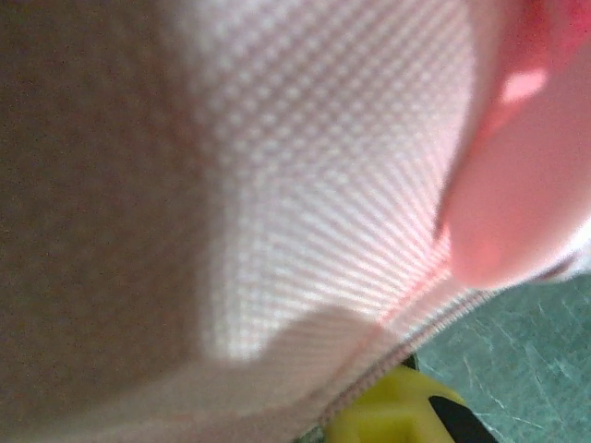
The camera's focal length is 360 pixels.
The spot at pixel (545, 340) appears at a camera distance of 146 mm.
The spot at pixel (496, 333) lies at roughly 137 mm from the camera.
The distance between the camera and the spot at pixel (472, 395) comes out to 134 mm.
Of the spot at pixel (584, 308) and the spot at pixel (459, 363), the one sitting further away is the spot at pixel (584, 308).
